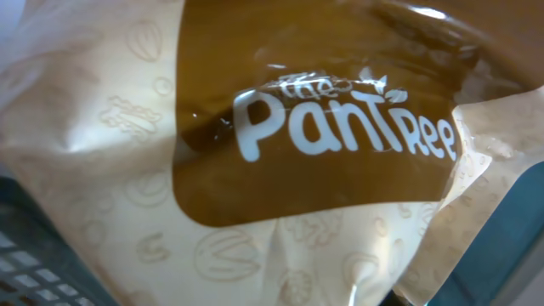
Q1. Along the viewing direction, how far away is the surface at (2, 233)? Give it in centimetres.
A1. The camera sees the surface at (2, 233) at a depth of 25.9 centimetres.

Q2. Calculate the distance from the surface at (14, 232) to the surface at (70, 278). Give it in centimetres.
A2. Measured point to point, the surface at (14, 232) and the surface at (70, 278) are 9.1 centimetres apart.

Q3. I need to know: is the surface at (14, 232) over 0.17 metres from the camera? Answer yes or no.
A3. Yes.

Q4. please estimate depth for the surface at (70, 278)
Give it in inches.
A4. The z-distance from the camera to the surface at (70, 278) is 12.5 inches.

